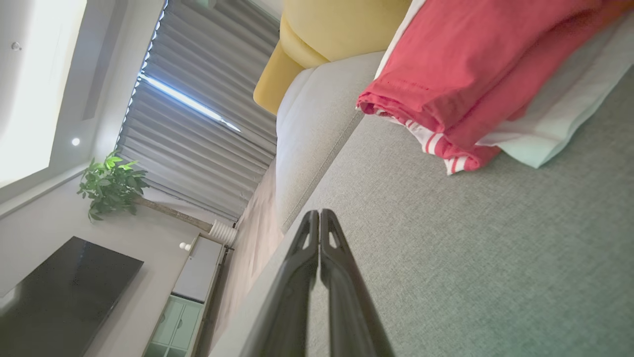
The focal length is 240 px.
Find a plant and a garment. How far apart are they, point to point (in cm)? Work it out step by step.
Plant: pixel (112, 184), depth ≈ 282.3 cm
Garment: pixel (461, 84), depth ≈ 13.0 cm
Offset in the image plane ≈ 250.9 cm
Depth offset = 282.3 - 13.0 = 269.3 cm
Straight-line distance = sqrt(offset in the image plane^2 + depth offset^2) = sqrt(250.9^2 + 269.3^2) = 368.1 cm
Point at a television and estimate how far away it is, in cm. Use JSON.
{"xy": [60, 293], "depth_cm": 194.3}
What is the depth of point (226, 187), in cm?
395.9
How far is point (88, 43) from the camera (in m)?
2.435
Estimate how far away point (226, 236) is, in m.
3.413
